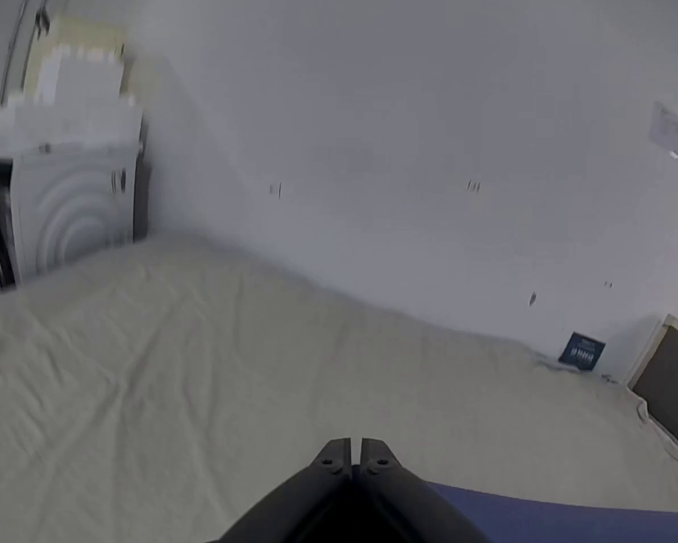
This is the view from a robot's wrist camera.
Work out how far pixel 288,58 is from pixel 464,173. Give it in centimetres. 71.3
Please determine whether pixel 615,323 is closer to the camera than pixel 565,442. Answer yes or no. no
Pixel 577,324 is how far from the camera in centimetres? 96.3
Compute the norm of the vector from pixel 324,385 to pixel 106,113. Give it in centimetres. 119.4
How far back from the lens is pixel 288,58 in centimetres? 96.7
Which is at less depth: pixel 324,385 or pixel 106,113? pixel 324,385
